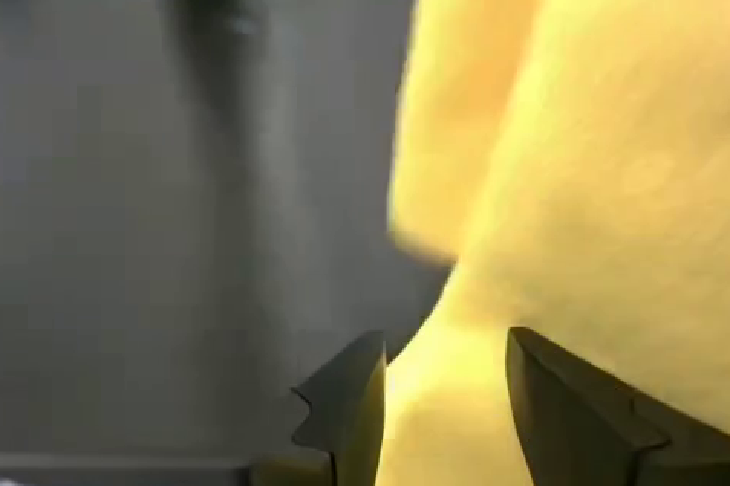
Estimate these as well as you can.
Prompt: Specify the displacement of the fingertips to the yellow towel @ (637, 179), resolved along the gripper's left-right, up-down and forward-back axes. Reply in plain English.
Response: Should be 1.4 inches to the right, 1.5 inches up and 0.2 inches back.

